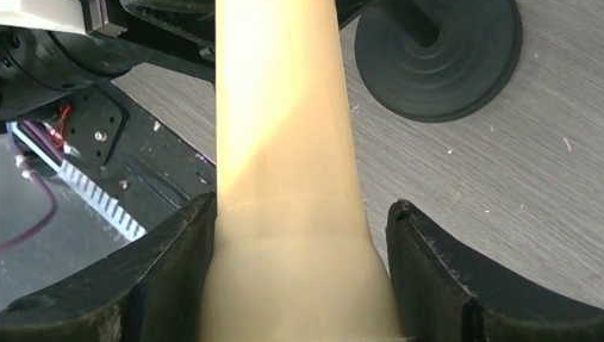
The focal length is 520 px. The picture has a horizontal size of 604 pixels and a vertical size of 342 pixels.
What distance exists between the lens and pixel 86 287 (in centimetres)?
8.2

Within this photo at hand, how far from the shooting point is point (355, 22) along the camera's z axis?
1.243ft

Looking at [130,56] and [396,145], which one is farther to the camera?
[396,145]

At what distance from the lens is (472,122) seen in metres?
0.36

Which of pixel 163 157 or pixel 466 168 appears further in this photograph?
pixel 163 157

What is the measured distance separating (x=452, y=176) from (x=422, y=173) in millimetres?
22

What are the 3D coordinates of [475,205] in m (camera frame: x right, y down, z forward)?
(0.125, 0.024, 0.367)

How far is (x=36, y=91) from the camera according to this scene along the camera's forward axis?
217 millimetres

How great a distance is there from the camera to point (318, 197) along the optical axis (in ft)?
0.38

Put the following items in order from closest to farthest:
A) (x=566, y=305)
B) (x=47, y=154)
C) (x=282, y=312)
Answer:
1. (x=566, y=305)
2. (x=282, y=312)
3. (x=47, y=154)

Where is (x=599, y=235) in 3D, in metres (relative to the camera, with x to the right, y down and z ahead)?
(0.196, 0.042, 0.335)

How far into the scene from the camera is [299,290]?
0.340 feet

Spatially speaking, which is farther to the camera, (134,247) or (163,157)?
(163,157)

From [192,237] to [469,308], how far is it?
65 millimetres

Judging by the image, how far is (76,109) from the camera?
1.696 ft

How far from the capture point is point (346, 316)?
0.335 ft

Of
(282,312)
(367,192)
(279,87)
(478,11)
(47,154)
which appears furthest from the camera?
(47,154)

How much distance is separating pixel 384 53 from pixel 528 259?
176 mm

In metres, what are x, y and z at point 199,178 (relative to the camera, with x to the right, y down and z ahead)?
(-0.093, 0.006, 0.472)

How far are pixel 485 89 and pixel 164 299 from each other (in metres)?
0.29

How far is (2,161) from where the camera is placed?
59.5cm

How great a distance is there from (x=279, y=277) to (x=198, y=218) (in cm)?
2.9

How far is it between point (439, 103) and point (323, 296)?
0.27 meters
